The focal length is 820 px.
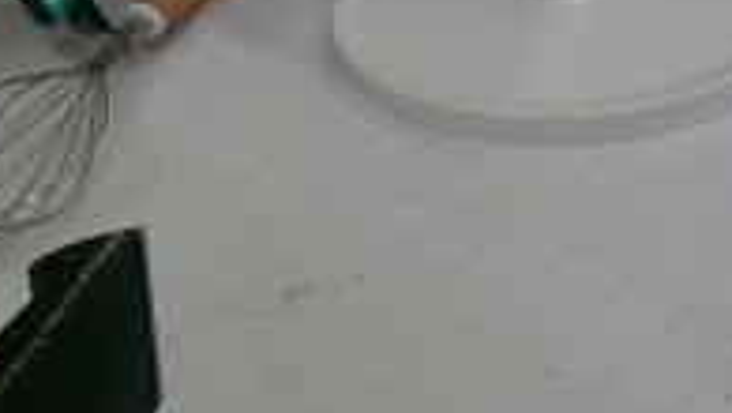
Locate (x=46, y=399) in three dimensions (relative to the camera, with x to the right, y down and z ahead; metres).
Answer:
(-0.029, 0.017, 0.073)

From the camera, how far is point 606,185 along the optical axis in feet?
0.888

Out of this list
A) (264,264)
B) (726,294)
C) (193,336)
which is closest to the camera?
(726,294)

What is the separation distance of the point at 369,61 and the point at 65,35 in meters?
0.188

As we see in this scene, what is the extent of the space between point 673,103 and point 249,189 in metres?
0.154

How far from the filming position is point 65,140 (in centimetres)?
35.1

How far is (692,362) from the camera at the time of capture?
21.1 centimetres

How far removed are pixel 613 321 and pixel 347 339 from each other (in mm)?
76

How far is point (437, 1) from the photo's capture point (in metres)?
0.373

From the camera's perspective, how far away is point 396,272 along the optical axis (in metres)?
0.255

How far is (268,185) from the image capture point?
301 millimetres

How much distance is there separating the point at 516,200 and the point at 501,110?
4.1 cm

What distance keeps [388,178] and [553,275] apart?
0.250 ft

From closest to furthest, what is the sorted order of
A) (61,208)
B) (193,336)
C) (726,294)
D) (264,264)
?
(726,294) < (193,336) < (264,264) < (61,208)

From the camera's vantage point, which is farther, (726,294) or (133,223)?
(133,223)

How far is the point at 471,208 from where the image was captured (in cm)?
27.4

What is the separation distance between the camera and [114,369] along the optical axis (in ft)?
0.287

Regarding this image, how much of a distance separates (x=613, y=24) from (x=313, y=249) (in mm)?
159

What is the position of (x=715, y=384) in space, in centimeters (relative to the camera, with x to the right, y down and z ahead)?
(8.9, 4.5, 20.4)

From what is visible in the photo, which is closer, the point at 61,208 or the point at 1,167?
the point at 61,208

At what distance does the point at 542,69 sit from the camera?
31.3 centimetres

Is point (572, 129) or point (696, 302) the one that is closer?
point (696, 302)

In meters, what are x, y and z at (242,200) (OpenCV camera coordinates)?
(-0.045, -0.002, 0.297)
